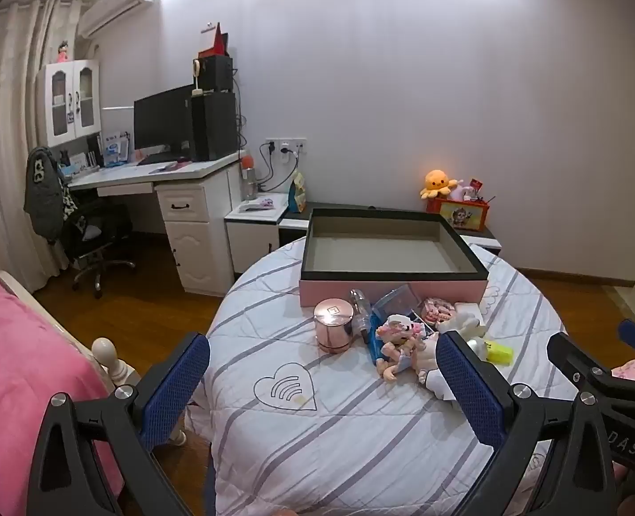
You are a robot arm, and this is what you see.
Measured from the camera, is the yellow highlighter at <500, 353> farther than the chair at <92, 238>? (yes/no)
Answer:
No.
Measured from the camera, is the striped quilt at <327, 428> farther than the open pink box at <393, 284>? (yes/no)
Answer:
No.
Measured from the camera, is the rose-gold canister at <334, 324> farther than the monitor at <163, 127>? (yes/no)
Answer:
No.
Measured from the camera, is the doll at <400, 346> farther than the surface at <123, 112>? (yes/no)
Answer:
No.
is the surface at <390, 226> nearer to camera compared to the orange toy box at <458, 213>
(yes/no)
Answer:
Yes.
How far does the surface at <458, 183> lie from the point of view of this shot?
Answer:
Roughly 1299 millimetres.
